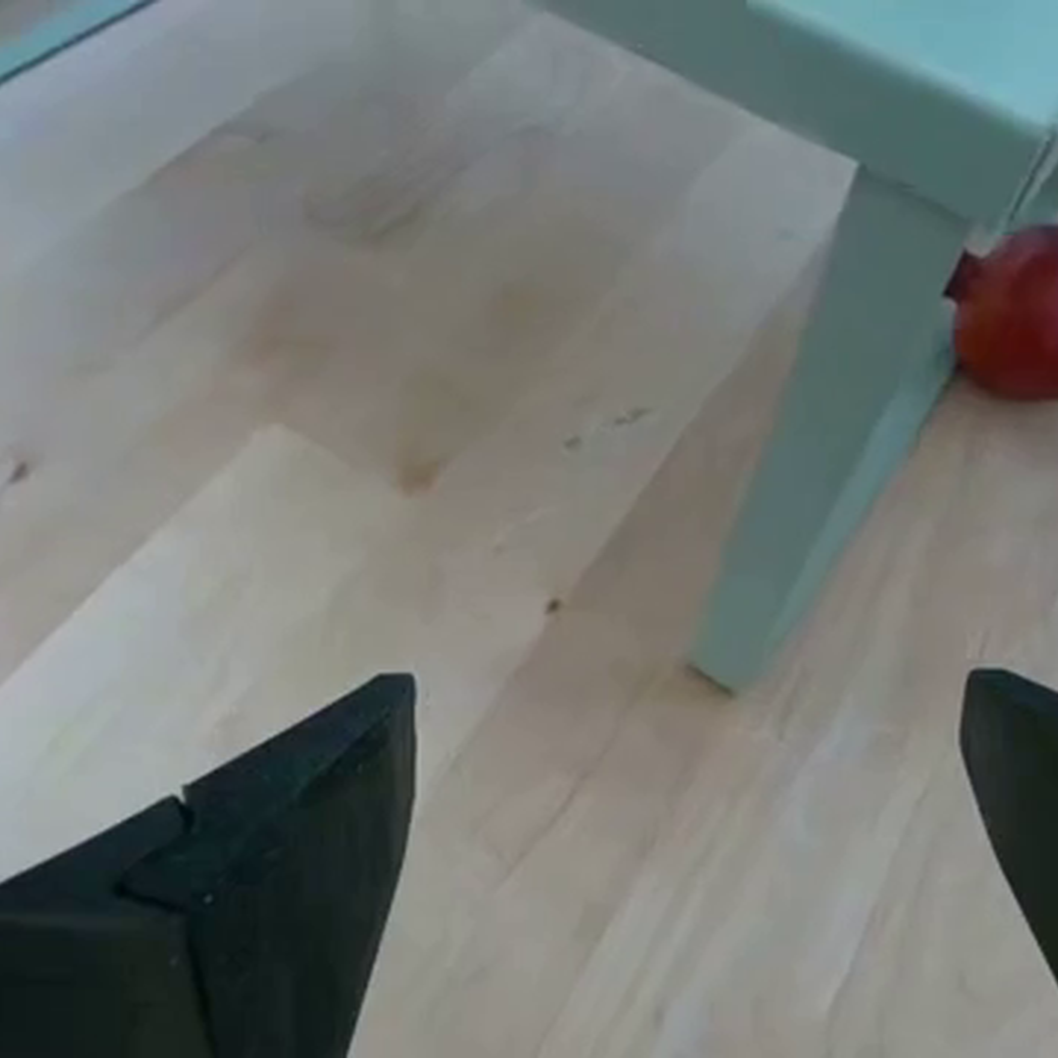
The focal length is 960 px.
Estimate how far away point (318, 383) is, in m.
0.257
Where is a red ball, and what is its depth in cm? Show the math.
Position in the image: (1044, 295)
Edge pixels: (1037, 227), (1054, 399)
Apparent size = sqrt((1054 - 1037)^2 + (399 - 227)^2) = 173 px
True size ≈ 4.6 cm
Depth = focal length * true size / apparent size = 960 * 4.6 / 173 = 25.5 cm
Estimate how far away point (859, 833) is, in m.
0.206
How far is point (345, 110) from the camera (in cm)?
31.8
